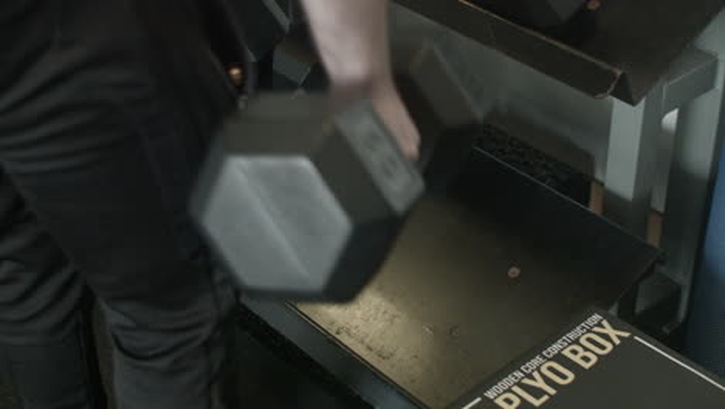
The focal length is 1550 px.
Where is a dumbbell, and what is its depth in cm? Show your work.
Position in the image: (318, 185)
Endpoints: (222, 262), (454, 79)
Apparent size = √((454 - 222)² + (262 - 79)²) = 295 px
Real size ≈ 30.0 cm
Depth = focal length · real size / apparent size = 1550 · 30.0 / 295 = 157.6 cm
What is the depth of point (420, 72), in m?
1.76
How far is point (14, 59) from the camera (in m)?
1.69
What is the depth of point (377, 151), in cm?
157.5
